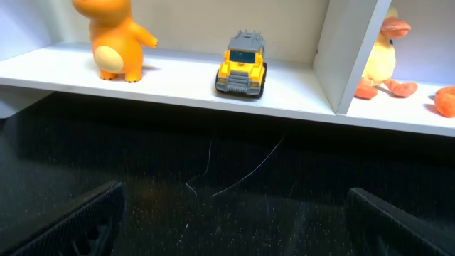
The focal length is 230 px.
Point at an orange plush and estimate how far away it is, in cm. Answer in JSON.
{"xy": [119, 36], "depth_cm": 29.9}
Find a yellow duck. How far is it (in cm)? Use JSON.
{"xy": [378, 72], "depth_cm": 32.6}
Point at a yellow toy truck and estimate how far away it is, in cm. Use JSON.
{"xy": [242, 71], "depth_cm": 28.0}
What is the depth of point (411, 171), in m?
0.336
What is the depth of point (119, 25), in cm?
29.4
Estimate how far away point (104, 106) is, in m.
0.458
